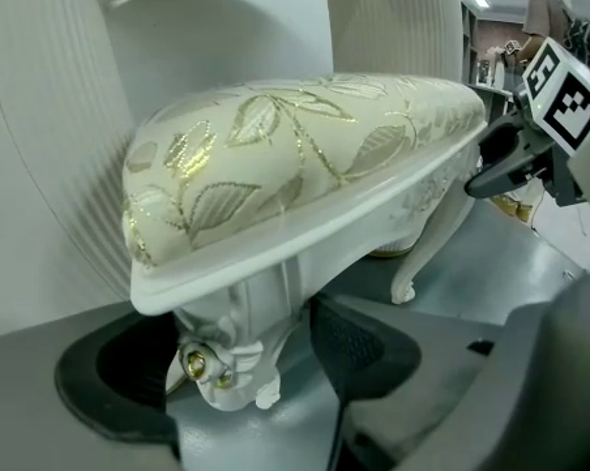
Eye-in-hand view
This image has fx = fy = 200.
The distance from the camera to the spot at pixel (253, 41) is thirty-six centimetres.
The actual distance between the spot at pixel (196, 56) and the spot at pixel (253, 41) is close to sixteen centimetres.
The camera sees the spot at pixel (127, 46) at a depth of twenty centimetres.
